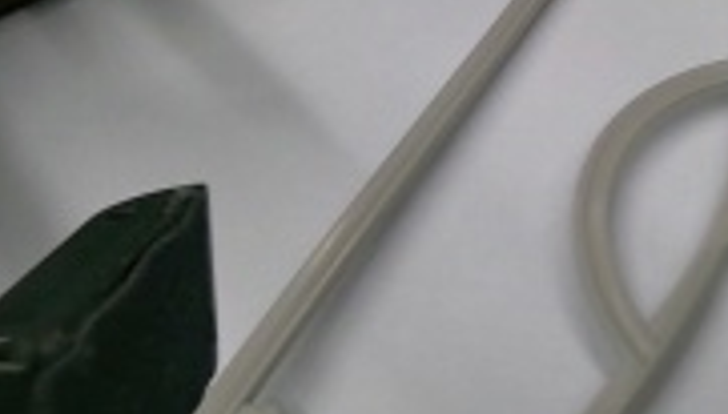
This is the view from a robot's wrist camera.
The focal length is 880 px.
(1) between the surface at (54, 367) and the surface at (649, 18) which is further from camera
Use a full sentence.
Solution: Comparing the surface at (649, 18) and the surface at (54, 367), the more distant object is the surface at (649, 18).
(2) Please identify which of the surface at (649, 186) and the surface at (577, 395) is nearest the camera. Use a full sentence.
Solution: Of the two, the surface at (649, 186) and the surface at (577, 395), the one nearest the camera is the surface at (577, 395).
(3) Which object lies further away from the lens, the surface at (178, 219) or the surface at (569, 307)? Use a full sentence.
Solution: As for the surface at (178, 219) and the surface at (569, 307), the farther away is the surface at (569, 307).
(4) How far is the surface at (569, 307) from the surface at (54, 367) (centimetres)? Use a full sentence.
Solution: The distance of the surface at (569, 307) from the surface at (54, 367) is about 18.9 centimeters.
(5) So how far away from us is the surface at (512, 403) in this picture (centimetres)? Use a full sentence.
Solution: The z-distance from the camera to the surface at (512, 403) is 22.3 centimeters.
